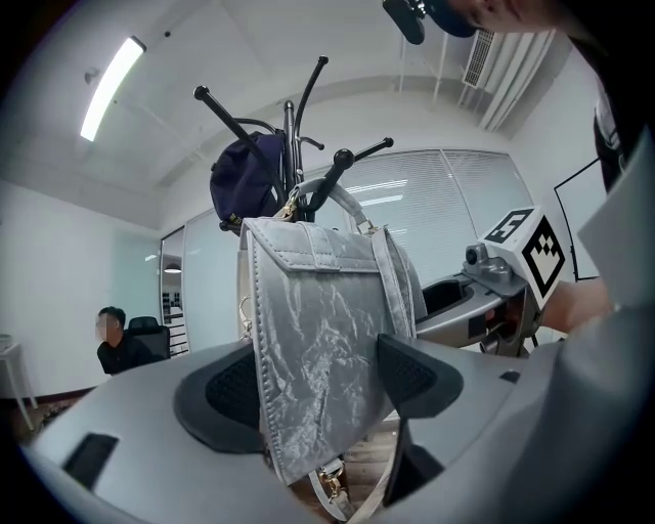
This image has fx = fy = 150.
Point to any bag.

[318, 349]

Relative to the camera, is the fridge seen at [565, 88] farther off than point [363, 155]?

There isn't a fridge in this view.

